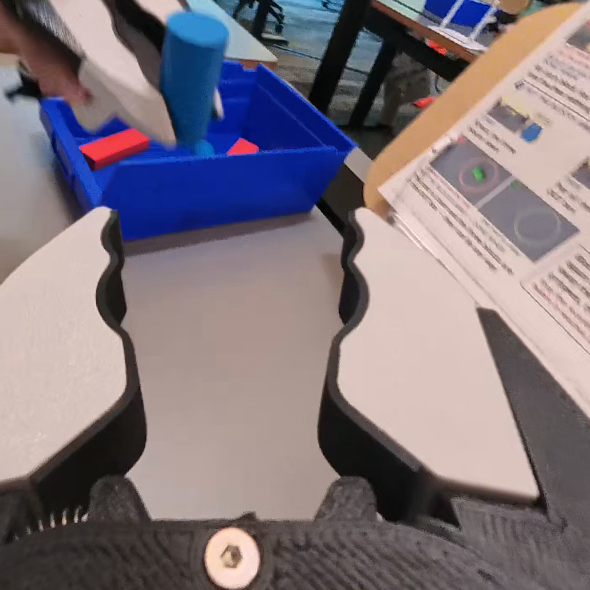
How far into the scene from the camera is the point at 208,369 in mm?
374

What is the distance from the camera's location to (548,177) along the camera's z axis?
37.1 centimetres

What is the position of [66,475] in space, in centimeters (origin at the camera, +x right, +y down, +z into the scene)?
(-3.3, 2.5, 6.5)

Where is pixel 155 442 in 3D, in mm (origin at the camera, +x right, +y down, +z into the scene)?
(-100, 98, 321)

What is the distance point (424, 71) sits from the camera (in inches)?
106.20

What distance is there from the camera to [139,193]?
38.3cm

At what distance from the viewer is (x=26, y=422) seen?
66 millimetres

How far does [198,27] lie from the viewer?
0.194 m

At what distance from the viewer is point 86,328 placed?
0.267 feet

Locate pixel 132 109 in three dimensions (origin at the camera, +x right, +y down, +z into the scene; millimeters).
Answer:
(-81, -92, 206)

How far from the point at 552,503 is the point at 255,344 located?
1.145 feet

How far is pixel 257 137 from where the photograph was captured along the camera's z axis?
0.628 m

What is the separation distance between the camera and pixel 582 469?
0.072 meters
